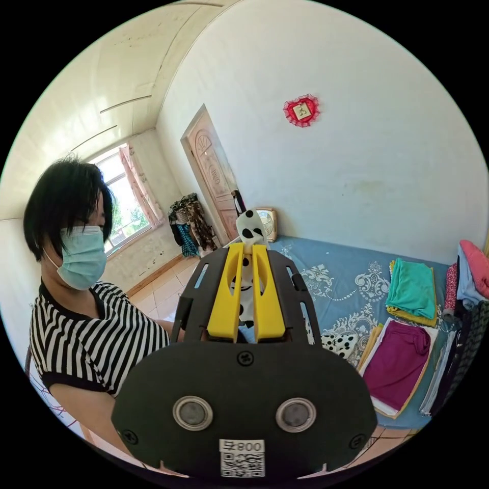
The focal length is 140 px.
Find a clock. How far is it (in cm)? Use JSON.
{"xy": [267, 214], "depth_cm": 162.4}
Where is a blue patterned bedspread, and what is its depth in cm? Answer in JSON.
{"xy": [349, 288], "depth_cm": 80.3}
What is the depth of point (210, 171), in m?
2.19
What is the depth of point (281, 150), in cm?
111.2
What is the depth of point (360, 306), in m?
0.66
